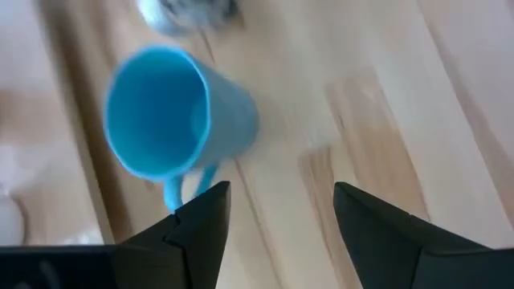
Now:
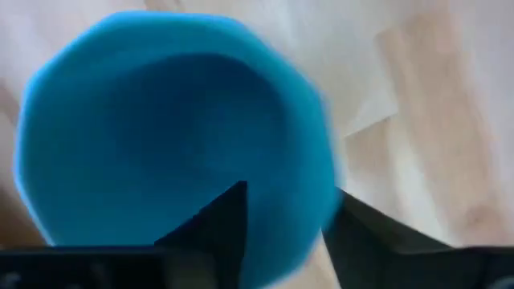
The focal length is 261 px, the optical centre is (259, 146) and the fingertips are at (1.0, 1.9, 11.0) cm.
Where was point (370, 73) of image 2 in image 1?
[319, 111]
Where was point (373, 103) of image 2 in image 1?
[320, 132]
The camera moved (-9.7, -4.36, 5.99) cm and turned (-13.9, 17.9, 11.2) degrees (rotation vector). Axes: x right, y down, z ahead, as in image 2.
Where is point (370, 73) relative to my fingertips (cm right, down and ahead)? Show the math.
In image 1: (319, 111)
Lens distortion: small
Corrected for the turn = (319, 111) rotated by (13.9, -17.9, -11.2) degrees = (223, 41)
Parallax in x = 223 − 370 = -147 px
Pixels from centre = 223 − 259 = -36 px
Depth = (focal length × move right − pixels from centre × move ahead) / parallax = (261 × (-9.7) − (-36) × 5.99) / (-147) = (-2531.7 − (-215.64)) / (-147) = -2316.06 / (-147) = 15.8 cm
Right of the camera ≈ 6.8 cm
Down from the camera ≈ -4.5 cm
Offset = (right, down, depth) − fingertips = (6.8, -4.5, 15.8) − (1.0, 1.9, 11.0) = (5.8, -6.4, 4.8) cm
Between the fingers? no
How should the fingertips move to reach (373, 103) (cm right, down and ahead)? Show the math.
In image 1: (320, 132)
Lens distortion: small
Corrected for the turn = (320, 132) rotated by (13.9, -17.9, -11.2) degrees = (228, 63)
Parallax in x = 228 − 373 = -145 px
Pixels from centre = 228 − 259 = -31 px
Depth = (focal length × move right − pixels from centre × move ahead) / parallax = (261 × (-9.7) − (-31) × 5.99) / (-145) = (-2531.7 − (-185.69)) / (-145) = -2346.01 / (-145) = 16.2 cm
Right of the camera = (x − centre x) × depth / focal length = (373 − 259) × 16.2 / 261 = 7.1 cm
Down from the camera = (y − centre y) × depth / focal length = (103 − 146) × 16.2 / 261 = -2.7 cm
Offset = (right, down, depth) − fingertips = (7.1, -2.7, 16.2) − (1.0, 1.9, 11.0) = (6.1, -4.6, 5.2) cm
Between the fingers? no
